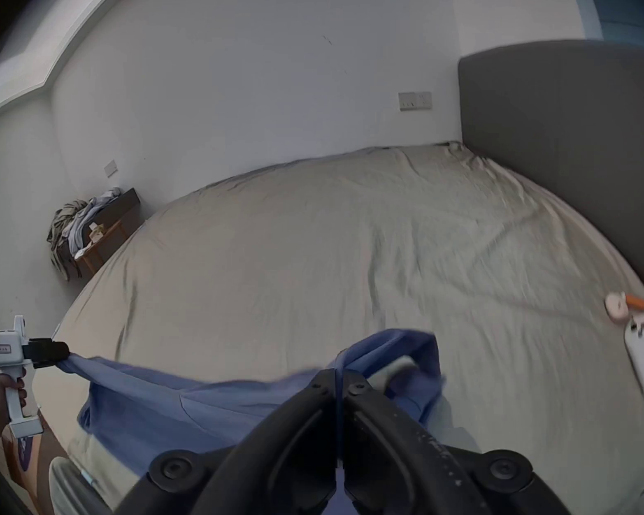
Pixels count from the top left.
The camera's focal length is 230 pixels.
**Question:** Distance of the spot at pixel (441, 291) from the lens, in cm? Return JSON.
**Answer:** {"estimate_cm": 33.0}

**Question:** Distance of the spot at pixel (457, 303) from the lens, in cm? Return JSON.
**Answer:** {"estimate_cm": 30.5}

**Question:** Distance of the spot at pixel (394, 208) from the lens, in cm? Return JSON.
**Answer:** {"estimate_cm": 57.4}

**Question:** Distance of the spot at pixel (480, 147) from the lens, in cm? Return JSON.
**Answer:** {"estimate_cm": 84.8}

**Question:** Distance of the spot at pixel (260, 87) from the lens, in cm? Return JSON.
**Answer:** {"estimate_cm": 102.6}

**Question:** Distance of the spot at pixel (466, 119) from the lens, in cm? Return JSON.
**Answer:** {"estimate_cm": 90.9}

